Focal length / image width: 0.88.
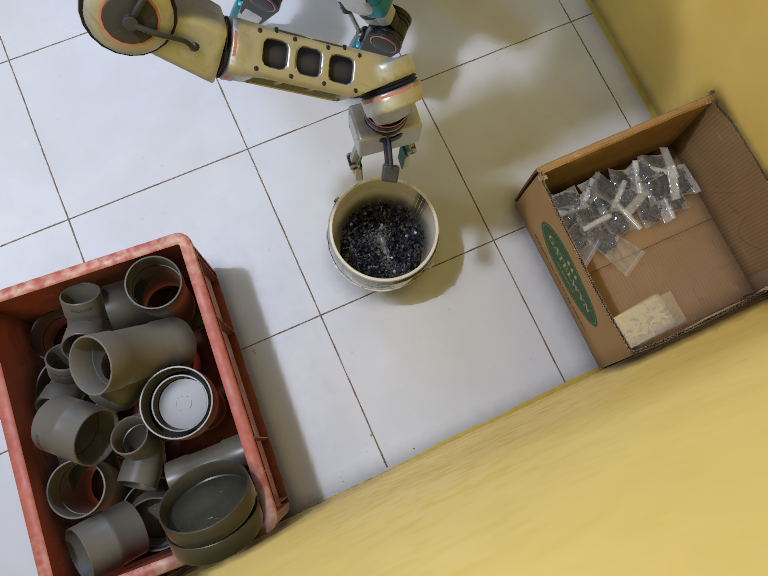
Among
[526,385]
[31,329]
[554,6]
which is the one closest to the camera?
[31,329]

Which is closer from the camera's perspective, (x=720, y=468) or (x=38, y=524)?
(x=720, y=468)

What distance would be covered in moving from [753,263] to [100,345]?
4.180ft

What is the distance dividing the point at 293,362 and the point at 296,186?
377mm

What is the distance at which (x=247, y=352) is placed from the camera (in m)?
1.374

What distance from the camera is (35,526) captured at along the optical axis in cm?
106.6

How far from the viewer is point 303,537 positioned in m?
0.826

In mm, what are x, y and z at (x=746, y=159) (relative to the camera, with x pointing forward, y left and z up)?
(1307, -697, 247)

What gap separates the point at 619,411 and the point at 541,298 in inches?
31.12

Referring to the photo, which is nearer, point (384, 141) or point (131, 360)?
point (384, 141)

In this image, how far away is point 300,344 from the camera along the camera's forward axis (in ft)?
4.533

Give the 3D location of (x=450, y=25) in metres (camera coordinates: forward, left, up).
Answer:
(1.557, -0.152, 0.602)

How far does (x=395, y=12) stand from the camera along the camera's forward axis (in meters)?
1.211

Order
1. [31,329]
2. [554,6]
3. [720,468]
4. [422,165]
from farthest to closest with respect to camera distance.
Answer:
1. [554,6]
2. [422,165]
3. [31,329]
4. [720,468]

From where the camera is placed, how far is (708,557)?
213 mm

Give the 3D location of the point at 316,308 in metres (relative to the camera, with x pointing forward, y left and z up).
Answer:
(1.399, 0.139, -0.042)

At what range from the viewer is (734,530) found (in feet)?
0.739

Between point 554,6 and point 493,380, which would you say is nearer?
point 493,380

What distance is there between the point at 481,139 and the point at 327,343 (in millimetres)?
562

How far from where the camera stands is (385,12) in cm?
115.6

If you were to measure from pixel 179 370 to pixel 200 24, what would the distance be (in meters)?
0.624

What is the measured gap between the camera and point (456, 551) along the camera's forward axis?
380mm

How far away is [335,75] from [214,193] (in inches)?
26.33
